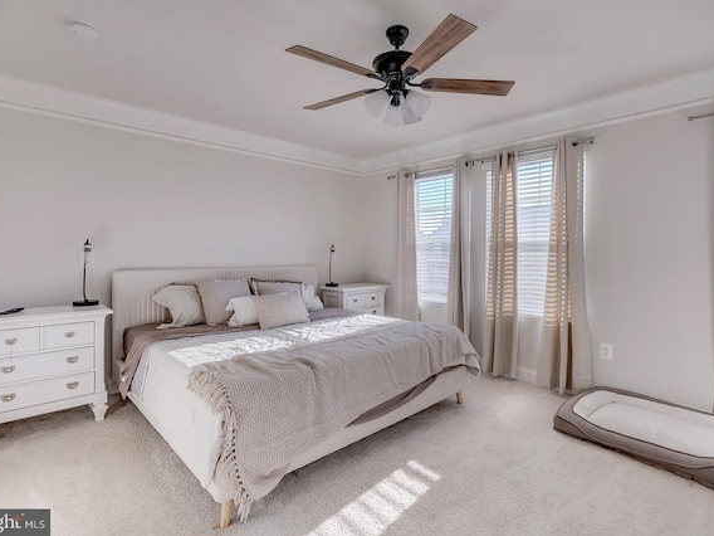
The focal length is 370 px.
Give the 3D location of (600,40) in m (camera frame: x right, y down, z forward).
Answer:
(1.41, -1.31, 2.10)

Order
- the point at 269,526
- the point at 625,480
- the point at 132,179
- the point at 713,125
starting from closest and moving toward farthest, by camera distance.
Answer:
the point at 269,526 → the point at 625,480 → the point at 713,125 → the point at 132,179

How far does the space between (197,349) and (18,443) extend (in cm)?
132

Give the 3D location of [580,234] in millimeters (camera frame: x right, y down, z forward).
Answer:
(1908, -284, 3101)

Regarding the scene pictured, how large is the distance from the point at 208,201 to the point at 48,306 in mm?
1545

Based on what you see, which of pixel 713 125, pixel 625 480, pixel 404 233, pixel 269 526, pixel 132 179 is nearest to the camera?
pixel 269 526

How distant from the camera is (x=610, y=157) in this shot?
9.82ft

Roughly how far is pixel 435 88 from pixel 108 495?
2756mm

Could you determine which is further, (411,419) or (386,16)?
(411,419)

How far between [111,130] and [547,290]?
4.04 m

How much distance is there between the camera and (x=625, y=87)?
8.88ft

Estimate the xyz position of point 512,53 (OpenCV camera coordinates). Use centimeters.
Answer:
(96, -132, 225)

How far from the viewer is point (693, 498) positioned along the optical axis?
185 centimetres

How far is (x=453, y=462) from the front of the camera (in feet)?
7.20

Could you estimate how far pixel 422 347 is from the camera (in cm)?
260

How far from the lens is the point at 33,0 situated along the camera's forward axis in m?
1.85

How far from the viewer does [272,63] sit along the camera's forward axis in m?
2.41

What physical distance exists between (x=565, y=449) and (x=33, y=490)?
302 cm

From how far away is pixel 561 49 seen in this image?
2.20 m

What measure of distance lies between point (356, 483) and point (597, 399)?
201 cm

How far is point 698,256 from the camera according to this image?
2.59m

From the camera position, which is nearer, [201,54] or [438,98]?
[201,54]
